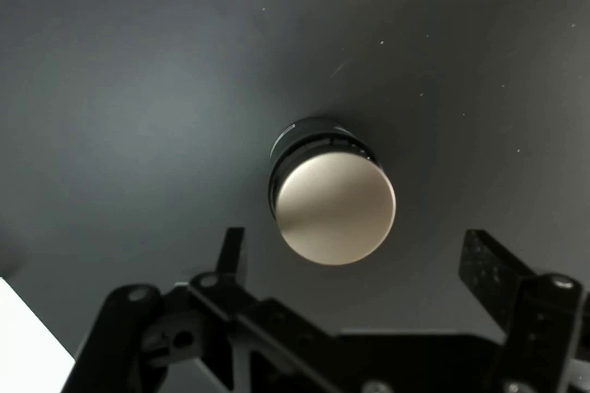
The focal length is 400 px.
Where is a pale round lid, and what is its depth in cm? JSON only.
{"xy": [336, 197], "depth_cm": 17.7}
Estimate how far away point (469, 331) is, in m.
0.34
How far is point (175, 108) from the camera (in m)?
0.28
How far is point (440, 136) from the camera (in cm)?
28.9
